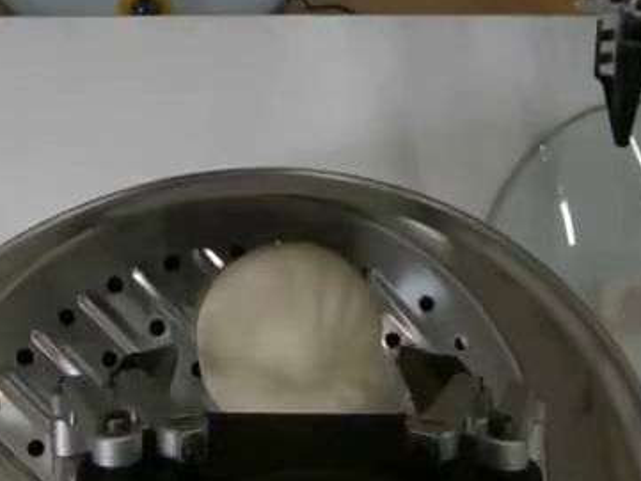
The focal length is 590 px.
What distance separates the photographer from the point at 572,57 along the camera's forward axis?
0.454 m

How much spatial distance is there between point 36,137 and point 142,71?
0.262ft

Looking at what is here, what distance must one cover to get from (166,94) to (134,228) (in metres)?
0.185

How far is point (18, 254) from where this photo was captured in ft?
0.517

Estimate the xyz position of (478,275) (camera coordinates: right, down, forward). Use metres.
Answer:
(0.063, 0.014, 0.247)

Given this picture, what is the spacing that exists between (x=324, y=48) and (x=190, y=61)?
92mm

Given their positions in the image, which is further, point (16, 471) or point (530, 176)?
point (530, 176)

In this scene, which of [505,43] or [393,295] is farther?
[505,43]

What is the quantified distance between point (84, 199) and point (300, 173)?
244 mm

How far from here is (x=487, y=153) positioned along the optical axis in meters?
0.441

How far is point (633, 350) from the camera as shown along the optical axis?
1.567 ft

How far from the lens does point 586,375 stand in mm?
233

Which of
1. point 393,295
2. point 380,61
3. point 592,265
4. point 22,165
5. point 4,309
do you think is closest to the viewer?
point 4,309

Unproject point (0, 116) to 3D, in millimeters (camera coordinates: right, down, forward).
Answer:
(-201, -78, 348)

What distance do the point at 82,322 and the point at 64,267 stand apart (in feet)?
0.079

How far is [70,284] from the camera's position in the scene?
218 mm

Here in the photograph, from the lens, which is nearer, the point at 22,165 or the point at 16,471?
the point at 16,471

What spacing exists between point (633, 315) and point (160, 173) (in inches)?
13.51

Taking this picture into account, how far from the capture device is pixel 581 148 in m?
0.456

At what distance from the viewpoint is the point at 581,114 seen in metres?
0.458

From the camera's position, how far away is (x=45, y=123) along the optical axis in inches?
14.01

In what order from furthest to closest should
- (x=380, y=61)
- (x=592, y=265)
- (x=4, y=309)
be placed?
(x=592, y=265), (x=380, y=61), (x=4, y=309)

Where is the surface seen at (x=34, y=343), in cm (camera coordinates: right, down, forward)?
(-11.1, 4.0, 21.9)
